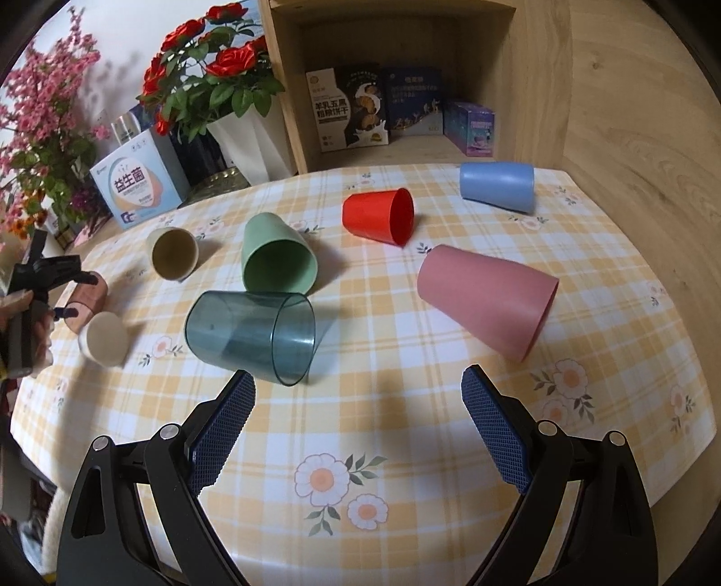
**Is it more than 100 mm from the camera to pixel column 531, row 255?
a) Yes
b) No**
a

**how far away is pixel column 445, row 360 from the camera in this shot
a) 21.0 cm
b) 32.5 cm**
a

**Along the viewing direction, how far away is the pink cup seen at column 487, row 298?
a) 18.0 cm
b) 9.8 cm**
a

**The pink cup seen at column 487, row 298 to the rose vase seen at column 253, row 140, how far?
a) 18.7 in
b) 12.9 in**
a

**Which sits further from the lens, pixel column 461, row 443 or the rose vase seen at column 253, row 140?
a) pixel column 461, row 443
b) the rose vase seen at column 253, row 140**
b

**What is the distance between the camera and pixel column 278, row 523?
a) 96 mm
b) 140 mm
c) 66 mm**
b

